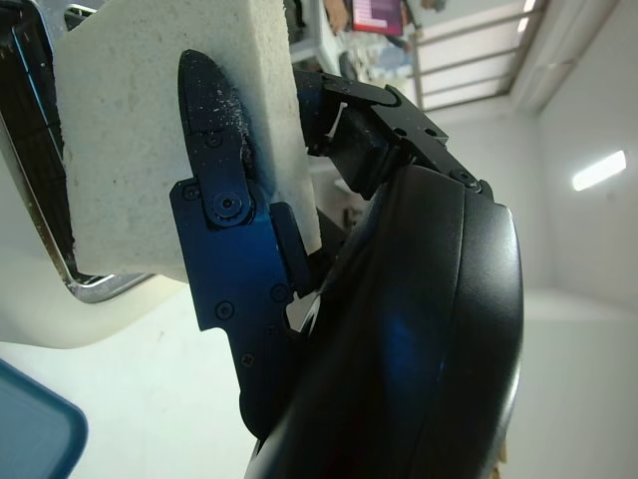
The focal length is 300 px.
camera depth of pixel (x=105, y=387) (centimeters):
28.8
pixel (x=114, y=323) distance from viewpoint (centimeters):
14.4
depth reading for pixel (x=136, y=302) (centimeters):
15.4
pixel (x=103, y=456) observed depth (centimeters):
27.8
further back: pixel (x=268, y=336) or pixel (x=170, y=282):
pixel (x=170, y=282)
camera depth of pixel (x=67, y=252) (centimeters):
12.7
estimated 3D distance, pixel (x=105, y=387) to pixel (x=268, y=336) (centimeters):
31.5
